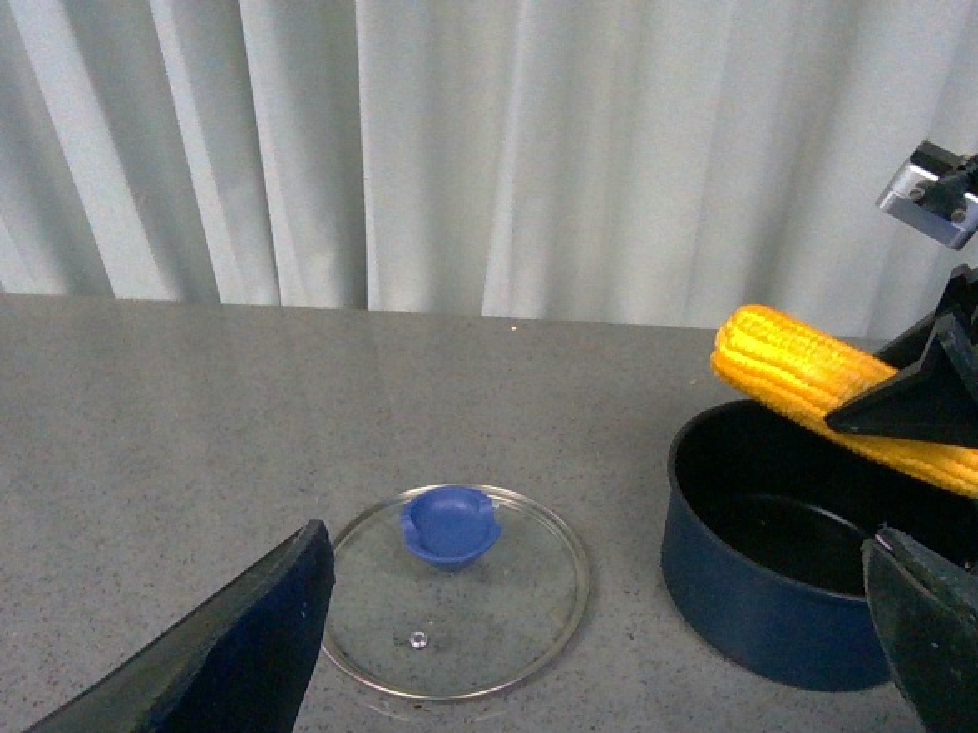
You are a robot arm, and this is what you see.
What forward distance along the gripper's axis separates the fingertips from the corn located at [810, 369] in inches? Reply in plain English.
8.3 in or so.
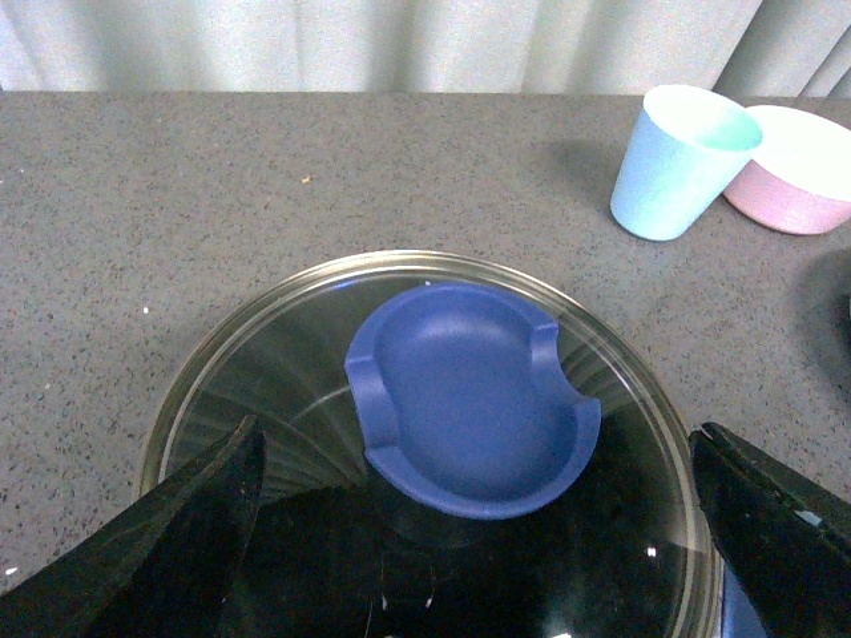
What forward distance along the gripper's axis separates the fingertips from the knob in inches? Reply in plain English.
0.9 in or so.
